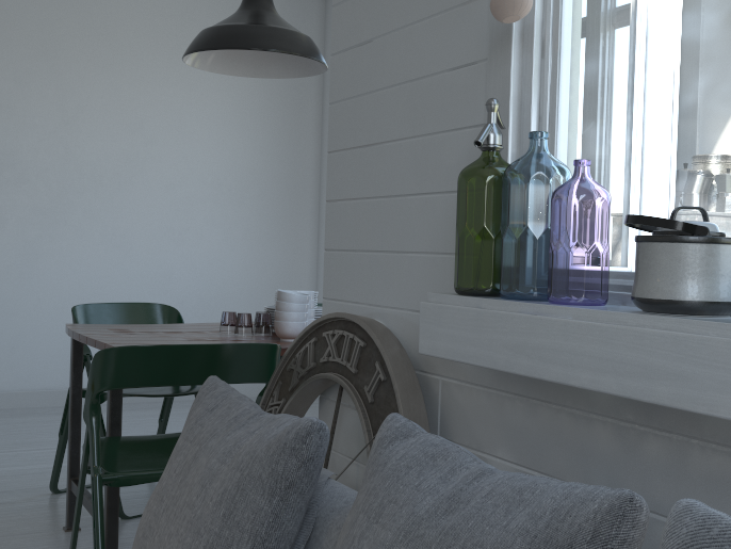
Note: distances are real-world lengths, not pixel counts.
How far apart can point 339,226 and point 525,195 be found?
5.41 m

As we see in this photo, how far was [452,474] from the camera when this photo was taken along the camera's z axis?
4.77 ft

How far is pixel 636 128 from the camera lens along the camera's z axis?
1.80 metres

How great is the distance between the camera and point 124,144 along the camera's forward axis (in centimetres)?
780

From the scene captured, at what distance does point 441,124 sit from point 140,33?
6.11 m

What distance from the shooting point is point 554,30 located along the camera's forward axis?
79.1 inches

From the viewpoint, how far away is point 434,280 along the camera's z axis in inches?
91.3

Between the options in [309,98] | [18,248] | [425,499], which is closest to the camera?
[425,499]

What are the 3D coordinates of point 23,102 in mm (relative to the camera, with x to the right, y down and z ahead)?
(-2653, -1335, 7445)

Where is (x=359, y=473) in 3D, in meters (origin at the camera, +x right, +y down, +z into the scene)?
(-0.02, 0.56, 2.65)

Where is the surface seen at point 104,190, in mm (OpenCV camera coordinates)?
(-2112, -684, 7750)

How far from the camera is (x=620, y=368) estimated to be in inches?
58.8

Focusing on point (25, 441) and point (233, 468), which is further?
point (25, 441)

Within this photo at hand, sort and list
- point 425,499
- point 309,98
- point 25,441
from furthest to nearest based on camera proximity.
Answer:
1. point 309,98
2. point 25,441
3. point 425,499

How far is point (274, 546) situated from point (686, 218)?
0.95 meters

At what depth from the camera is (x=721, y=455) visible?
1.51m

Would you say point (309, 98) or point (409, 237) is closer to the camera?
point (409, 237)

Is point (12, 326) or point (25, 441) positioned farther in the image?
point (12, 326)

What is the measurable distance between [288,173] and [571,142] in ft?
21.8

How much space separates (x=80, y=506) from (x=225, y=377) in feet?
2.31

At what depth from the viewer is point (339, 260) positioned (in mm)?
2798

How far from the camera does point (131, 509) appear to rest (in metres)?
4.73

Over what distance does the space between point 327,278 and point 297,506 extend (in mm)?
1203
